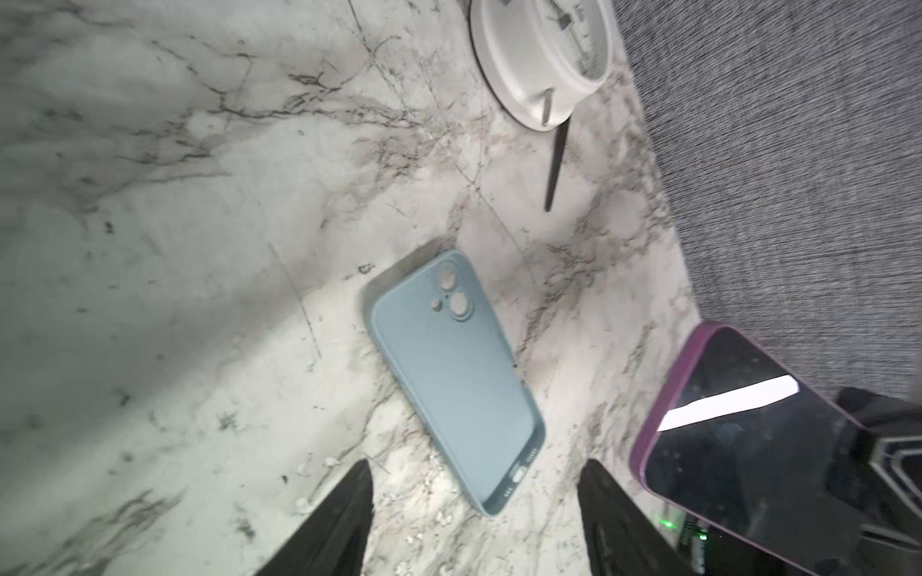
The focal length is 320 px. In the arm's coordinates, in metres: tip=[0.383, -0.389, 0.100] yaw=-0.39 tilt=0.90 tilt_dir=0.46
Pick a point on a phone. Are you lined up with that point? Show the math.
Phone: pixel (433, 325)
Spot straight below the gripper: (356, 427)
Offset right in the image: about 0.043 m
Offset up in the image: about 0.050 m
Image right, in the arm's axes = (cos(yaw), sin(yaw)) = (cos(-0.39), sin(-0.39)) = (0.925, -0.380)
Image up, in the arm's axes = (-sin(yaw), cos(yaw)) = (0.380, 0.925)
Move = offset right * image right + offset up * image up = 0.043 * (0.925, -0.380) + 0.050 * (0.380, 0.925) = (0.059, 0.030) m
Target = tip + move = (0.383, -0.389) + (0.059, 0.030) = (0.442, -0.359) m
Distance to move = sqrt(0.059^2 + 0.030^2) = 0.066 m
Lined up (within 0.02 m)? 0.066 >= 0.02, so no
